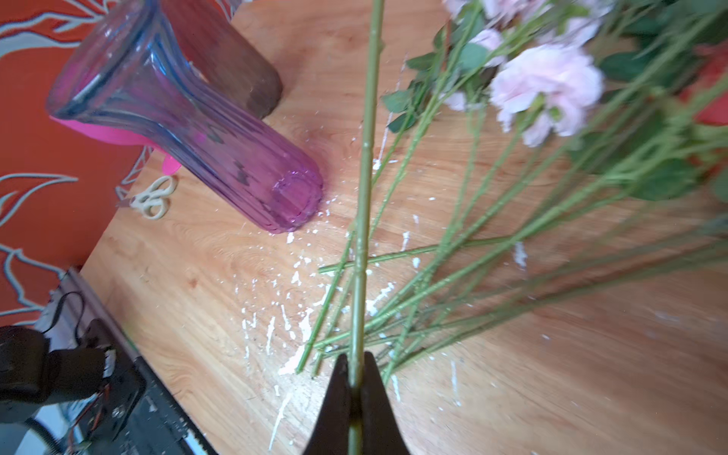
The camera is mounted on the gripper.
further back: the point at x=178, y=79 or the point at x=253, y=404: The point at x=253, y=404.
real distance the flowers @ x=547, y=82 to the point at x=253, y=404: 39.6cm.
the flowers @ x=547, y=82/the point at x=243, y=82 closer to camera: The flowers @ x=547, y=82.
farther of the point at x=269, y=325 and the point at x=497, y=248: The point at x=269, y=325.
estimated 3D distance, the point at x=269, y=325 to the point at x=178, y=79: 24.3cm.
the point at x=256, y=430 depth value: 26.3cm.
camera-to-point at x=653, y=157 distance: 16.6cm.
true distance the point at x=243, y=82 to the point at x=653, y=157: 46.3cm.
